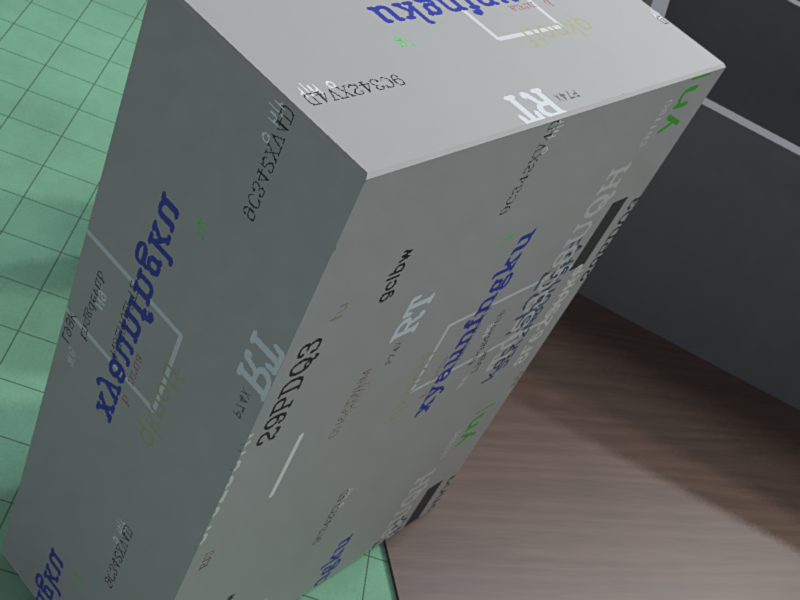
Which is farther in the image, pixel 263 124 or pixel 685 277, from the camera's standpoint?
pixel 685 277

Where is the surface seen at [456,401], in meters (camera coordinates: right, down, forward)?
(0.018, 0.032, 0.349)

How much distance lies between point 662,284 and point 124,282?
1.157 ft

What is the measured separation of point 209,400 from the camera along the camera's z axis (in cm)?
25.4

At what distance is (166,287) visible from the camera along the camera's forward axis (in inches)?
9.94

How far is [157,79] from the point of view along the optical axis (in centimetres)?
23.3

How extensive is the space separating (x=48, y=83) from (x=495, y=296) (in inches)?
12.59

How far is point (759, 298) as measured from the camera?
54.5 cm

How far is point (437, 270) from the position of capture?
0.26m

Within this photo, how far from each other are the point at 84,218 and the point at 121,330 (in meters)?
0.22

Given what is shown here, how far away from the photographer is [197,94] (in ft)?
0.74

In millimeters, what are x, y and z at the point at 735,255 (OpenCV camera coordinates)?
(160, -21, 536)

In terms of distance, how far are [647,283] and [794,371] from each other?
0.09 meters

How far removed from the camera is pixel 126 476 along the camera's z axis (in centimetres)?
28.8

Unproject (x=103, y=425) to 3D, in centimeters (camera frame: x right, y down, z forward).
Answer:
(-7.6, 3.2, 28.8)

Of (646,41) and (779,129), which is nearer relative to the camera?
(646,41)

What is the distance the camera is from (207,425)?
0.845 ft

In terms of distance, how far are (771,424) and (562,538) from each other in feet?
0.54

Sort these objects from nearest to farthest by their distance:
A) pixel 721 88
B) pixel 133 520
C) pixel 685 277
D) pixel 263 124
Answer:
1. pixel 263 124
2. pixel 133 520
3. pixel 685 277
4. pixel 721 88

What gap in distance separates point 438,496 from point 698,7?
384 mm

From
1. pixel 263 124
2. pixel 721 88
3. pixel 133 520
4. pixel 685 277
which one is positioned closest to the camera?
pixel 263 124

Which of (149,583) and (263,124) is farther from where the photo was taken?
(149,583)

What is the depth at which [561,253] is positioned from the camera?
0.32 m
